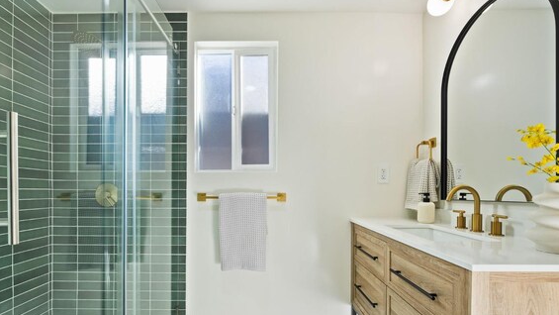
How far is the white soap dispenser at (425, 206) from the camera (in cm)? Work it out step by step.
Endpoints: (426, 192), (426, 223)
Actual size ≈ 18.1 cm
Size in the image = 223 − 192 = 31 px
Focal length ≈ 330 px
Distance = focal length × actual size ÷ size in the image = 330 × 18.1 ÷ 31 = 192.7 cm
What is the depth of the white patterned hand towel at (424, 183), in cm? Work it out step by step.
Endpoints: (418, 159), (414, 210)
Actual size ≈ 31.1 cm
Size in the image = √((418 − 414)² + (210 − 159)²) = 51 px
Distance = focal length × actual size ÷ size in the image = 330 × 31.1 ÷ 51 = 201.2 cm
